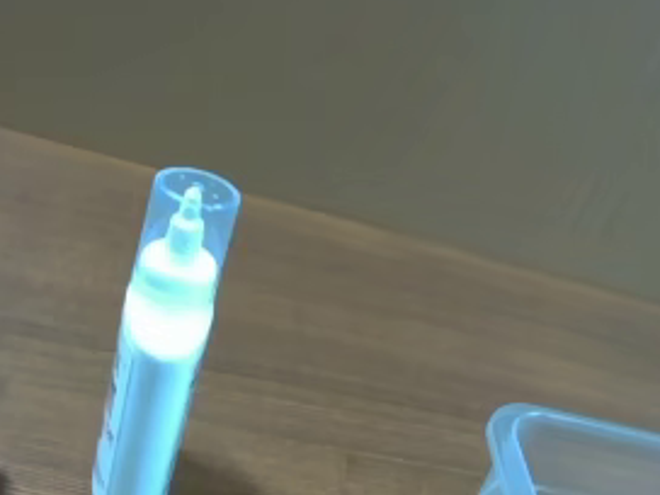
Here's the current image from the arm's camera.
Question: So which is further, the point at x=459, y=202 or the point at x=488, y=396?
Answer: The more distant is the point at x=459, y=202.

Question: Order the point at x=71, y=333 and the point at x=583, y=445 by distance to the camera: which is closest?
Answer: Closer: the point at x=583, y=445

Question: Who's farther from the camera here, the point at x=54, y=401 or the point at x=188, y=3?
Answer: The point at x=188, y=3 is more distant.

Question: Can you measure the point at x=583, y=445 to the point at x=54, y=401? Measure in inches.
Answer: They're about 9.0 inches apart.

Question: Can you tell how far the point at x=508, y=122 is from the camera? Measure in inches.
Answer: I'd estimate 23.7 inches.

Question: What is the distance between the point at x=188, y=3 and the point at x=508, y=122, measured point to point? Measure in inches.
Answer: Around 9.8 inches.

